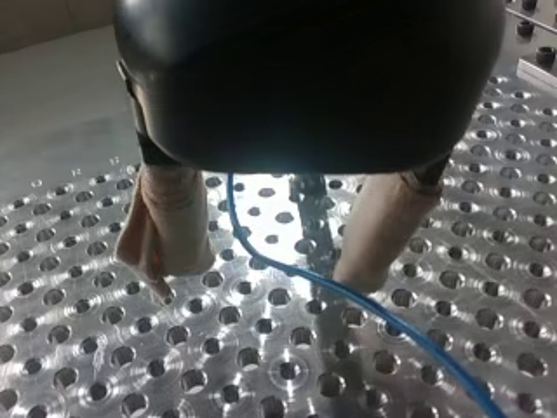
**Question:** is the surface at 108,316 nearer to camera compared to the surface at 314,209
(Y/N)
**Answer:** Y

**Question:** Give the depth of the surface at 446,274 relative to the camera. Answer in meters. Just the number.
**Answer:** 0.200

**Question:** What's the distance from my viewpoint to the surface at 289,235? Answer in meters. Just the number.
**Answer:** 0.222

**Question:** The surface at 58,87 further away than the surface at 54,274? (Y/N)
**Answer:** Y

**Question:** Under 0.5 m from the camera, the surface at 239,260? (Y/N)
**Answer:** Y

**Question:** For the log: distance between the surface at 108,316 and the surface at 446,274? Answer in meters. Just the number.
**Answer:** 0.128

